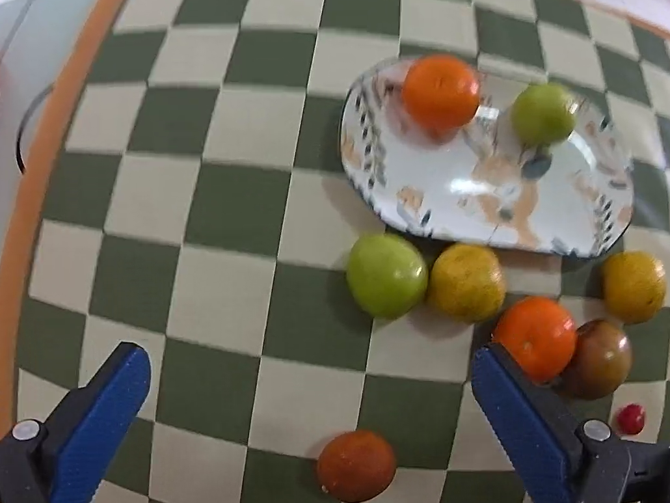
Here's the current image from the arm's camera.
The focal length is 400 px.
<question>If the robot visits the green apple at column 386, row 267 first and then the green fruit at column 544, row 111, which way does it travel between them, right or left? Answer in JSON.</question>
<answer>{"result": "right"}</answer>
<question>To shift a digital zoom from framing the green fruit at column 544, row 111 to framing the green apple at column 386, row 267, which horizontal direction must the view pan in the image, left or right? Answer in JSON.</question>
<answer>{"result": "left"}</answer>
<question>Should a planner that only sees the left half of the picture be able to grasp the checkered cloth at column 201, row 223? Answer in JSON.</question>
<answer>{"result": "yes"}</answer>
